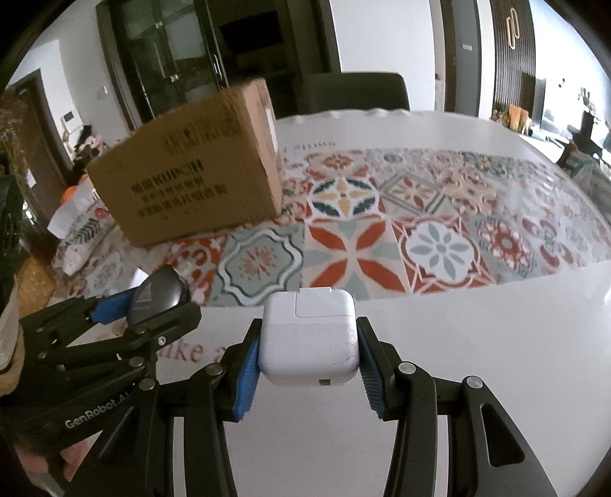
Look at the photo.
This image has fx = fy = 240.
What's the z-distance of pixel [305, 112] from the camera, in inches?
28.3 inches, roughly.
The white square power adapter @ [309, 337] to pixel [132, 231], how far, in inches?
Best guess: 11.9 inches.
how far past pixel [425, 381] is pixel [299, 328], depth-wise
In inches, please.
Around 1.3 inches, I think.
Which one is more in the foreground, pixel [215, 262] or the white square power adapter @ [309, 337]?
That's the white square power adapter @ [309, 337].
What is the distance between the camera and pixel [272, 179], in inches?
I'd say 9.6 inches.
